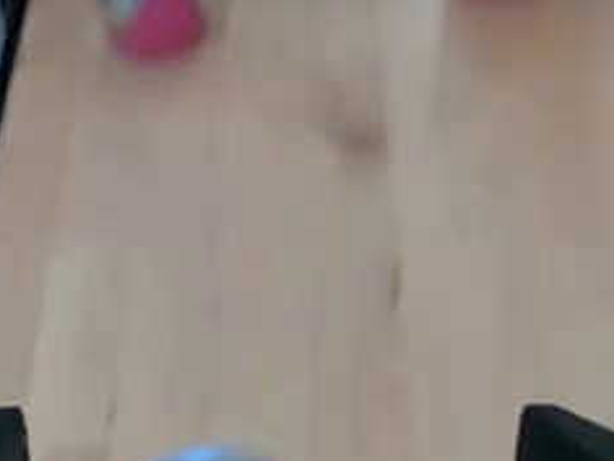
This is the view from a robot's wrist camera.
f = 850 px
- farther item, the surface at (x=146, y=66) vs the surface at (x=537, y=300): The surface at (x=146, y=66)
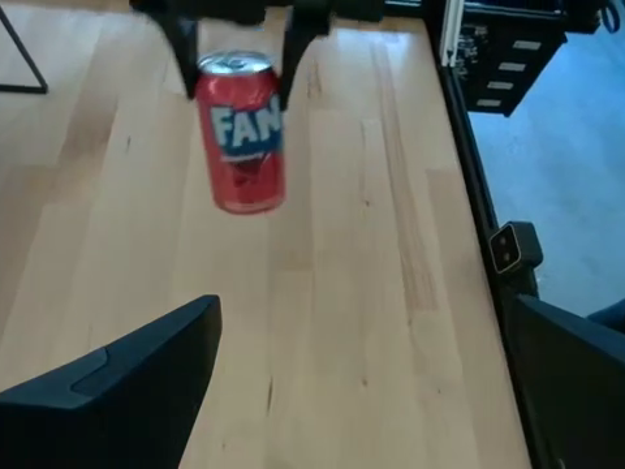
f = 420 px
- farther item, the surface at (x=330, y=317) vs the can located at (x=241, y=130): The surface at (x=330, y=317)
